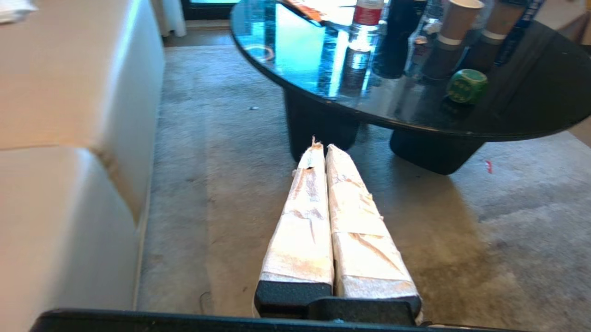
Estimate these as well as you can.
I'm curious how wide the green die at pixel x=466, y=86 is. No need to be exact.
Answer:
About 0.06 metres.
